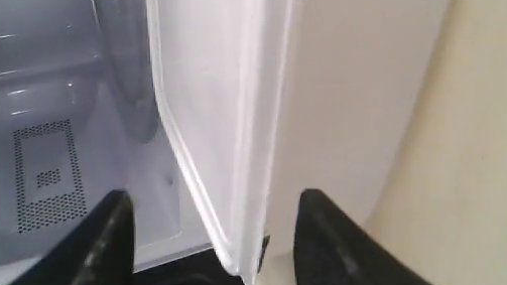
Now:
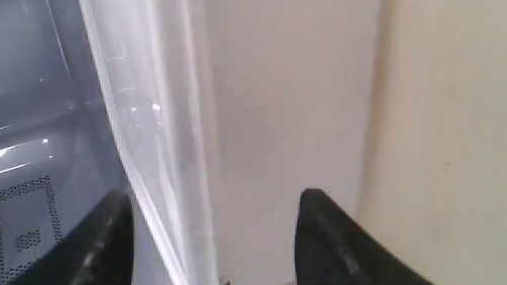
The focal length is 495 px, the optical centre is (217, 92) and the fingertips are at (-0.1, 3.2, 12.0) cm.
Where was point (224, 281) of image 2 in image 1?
[266, 233]
